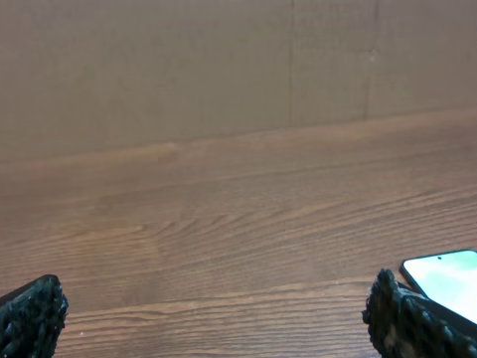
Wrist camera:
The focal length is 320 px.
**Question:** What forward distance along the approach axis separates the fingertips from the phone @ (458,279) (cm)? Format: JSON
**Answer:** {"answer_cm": 14.0}

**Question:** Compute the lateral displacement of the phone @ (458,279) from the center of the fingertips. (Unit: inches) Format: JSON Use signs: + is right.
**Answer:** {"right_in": 8.1}

